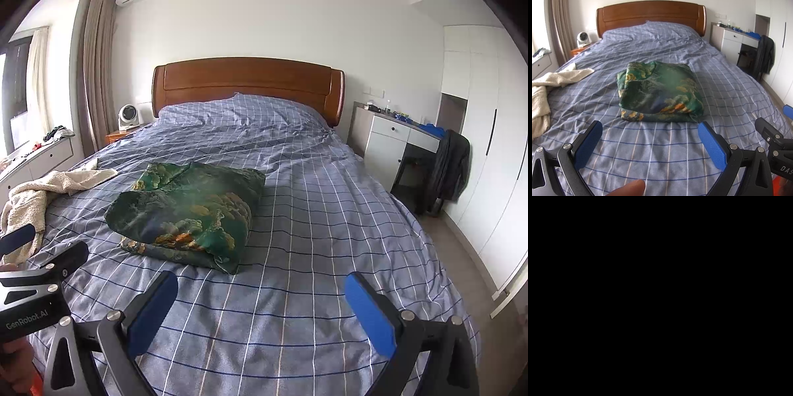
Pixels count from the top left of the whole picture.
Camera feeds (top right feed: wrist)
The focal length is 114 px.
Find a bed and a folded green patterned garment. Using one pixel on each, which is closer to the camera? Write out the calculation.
Bed: pixel (669, 152), depth ~ 26.7 cm
Folded green patterned garment: pixel (659, 92), depth ~ 30.6 cm
Depths: 26.7 < 30.6
Answer: bed
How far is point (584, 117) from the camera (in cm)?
36.8
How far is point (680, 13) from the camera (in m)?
1.444
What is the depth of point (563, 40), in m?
1.503
